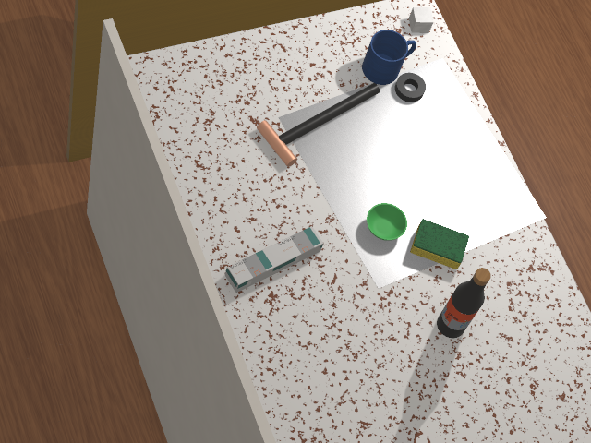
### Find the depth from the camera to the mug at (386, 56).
3.16m

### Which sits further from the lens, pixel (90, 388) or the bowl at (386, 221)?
pixel (90, 388)

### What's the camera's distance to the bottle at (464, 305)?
2.74m

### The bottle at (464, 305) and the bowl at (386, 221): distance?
0.31m

